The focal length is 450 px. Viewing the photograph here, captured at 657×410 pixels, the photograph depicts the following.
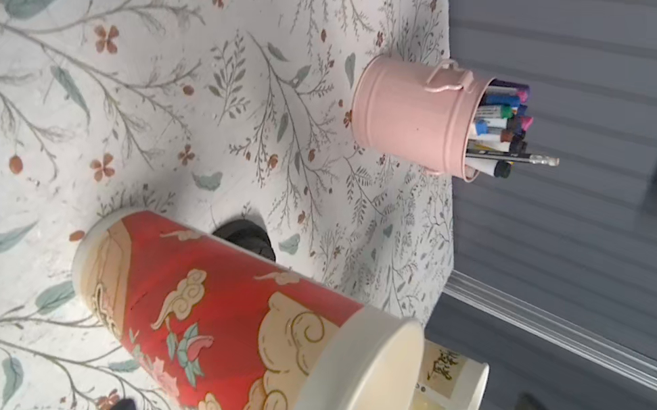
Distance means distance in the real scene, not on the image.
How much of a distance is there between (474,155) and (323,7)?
0.171 m

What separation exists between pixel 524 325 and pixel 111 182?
35.10 inches

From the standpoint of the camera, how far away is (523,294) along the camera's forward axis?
3.045 feet

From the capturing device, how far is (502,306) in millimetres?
962

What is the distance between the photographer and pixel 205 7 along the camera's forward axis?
10.16 inches

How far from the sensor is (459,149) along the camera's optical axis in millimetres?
387

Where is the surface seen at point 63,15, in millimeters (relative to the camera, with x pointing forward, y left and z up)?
(196, 119, 80)

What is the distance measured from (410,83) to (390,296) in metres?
0.368

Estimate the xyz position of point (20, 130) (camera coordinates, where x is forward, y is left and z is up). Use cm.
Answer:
(19.8, 13.7, 3.2)

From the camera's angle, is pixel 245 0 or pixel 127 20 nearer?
pixel 127 20

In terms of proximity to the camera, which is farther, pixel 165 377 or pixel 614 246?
pixel 614 246

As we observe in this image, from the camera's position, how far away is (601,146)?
591 mm

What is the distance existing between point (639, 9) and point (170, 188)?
1.582ft

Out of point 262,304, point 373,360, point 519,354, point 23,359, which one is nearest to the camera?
point 373,360

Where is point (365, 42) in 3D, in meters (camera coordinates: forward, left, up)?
(0.417, -0.035, 0.144)

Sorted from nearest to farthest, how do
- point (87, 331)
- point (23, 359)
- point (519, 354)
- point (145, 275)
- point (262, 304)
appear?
point (262, 304) → point (145, 275) → point (23, 359) → point (87, 331) → point (519, 354)

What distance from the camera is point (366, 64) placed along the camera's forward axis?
1.418 ft

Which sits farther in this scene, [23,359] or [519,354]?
[519,354]

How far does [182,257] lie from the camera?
0.218 metres

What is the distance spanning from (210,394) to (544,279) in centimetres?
80.8

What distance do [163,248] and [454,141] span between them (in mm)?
259

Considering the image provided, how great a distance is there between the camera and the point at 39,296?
9.16 inches

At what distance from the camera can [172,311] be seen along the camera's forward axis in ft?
0.659
